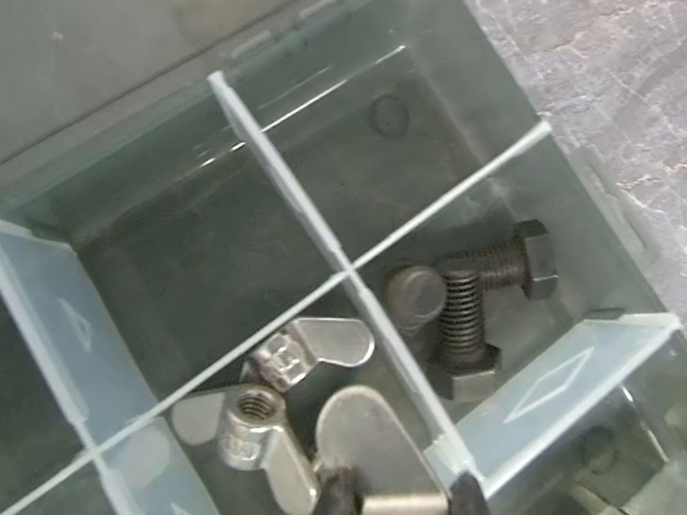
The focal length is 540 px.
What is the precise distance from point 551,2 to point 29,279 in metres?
0.213

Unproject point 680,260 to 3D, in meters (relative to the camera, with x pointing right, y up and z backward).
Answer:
(0.139, -0.001, -0.208)

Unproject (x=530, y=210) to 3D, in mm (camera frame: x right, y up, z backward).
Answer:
(70, 17, -191)

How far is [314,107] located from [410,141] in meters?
0.039

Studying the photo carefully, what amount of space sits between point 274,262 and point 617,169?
0.143 m

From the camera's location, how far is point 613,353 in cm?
15.7

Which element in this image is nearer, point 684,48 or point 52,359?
point 52,359

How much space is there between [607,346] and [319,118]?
0.125 metres

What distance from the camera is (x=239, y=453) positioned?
17.7 cm

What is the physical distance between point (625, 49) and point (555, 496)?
0.564 ft

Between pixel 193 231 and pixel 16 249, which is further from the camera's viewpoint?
pixel 193 231

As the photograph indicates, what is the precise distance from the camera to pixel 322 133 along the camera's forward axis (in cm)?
20.3

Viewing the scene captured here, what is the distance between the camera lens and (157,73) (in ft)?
0.669

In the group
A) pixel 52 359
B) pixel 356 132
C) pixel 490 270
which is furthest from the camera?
pixel 356 132

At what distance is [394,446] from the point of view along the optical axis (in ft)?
0.332

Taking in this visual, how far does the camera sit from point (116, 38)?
0.205m

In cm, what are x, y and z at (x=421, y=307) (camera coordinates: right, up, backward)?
(2.4, -1.3, -15.9)

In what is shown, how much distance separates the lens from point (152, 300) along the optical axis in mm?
196

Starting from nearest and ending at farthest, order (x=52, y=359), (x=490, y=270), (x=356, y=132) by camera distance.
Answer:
(x=52, y=359) → (x=490, y=270) → (x=356, y=132)

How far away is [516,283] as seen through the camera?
0.607ft

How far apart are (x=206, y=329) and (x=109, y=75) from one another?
0.095 meters

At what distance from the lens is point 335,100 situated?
0.670 feet

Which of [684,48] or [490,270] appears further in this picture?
[684,48]
